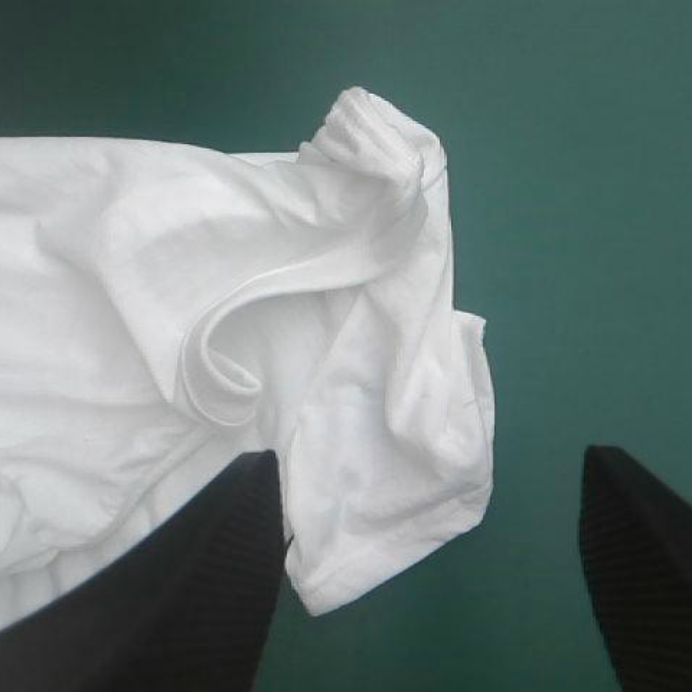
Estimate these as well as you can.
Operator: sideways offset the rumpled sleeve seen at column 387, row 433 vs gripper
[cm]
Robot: 1.5 cm to the left
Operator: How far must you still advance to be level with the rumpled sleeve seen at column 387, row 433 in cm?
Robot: about 18.1 cm
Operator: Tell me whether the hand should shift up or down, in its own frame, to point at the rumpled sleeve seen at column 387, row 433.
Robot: down
